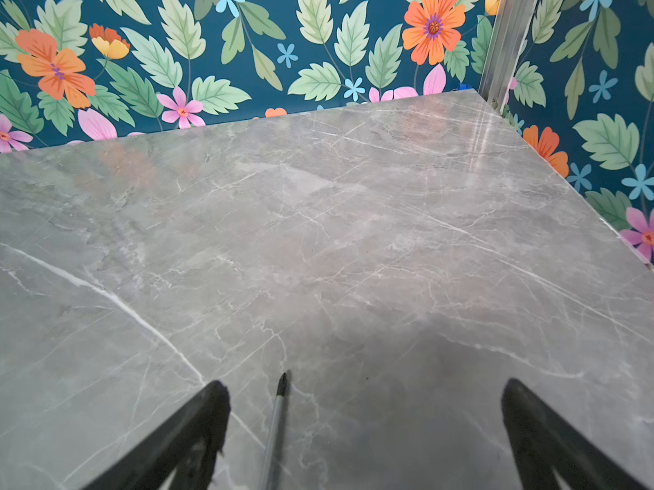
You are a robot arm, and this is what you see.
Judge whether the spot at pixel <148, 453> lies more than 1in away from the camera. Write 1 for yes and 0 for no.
1

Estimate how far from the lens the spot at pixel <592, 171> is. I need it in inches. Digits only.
10.9

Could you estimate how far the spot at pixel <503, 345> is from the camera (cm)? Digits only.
16.6

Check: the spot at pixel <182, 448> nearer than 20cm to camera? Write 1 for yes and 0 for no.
1

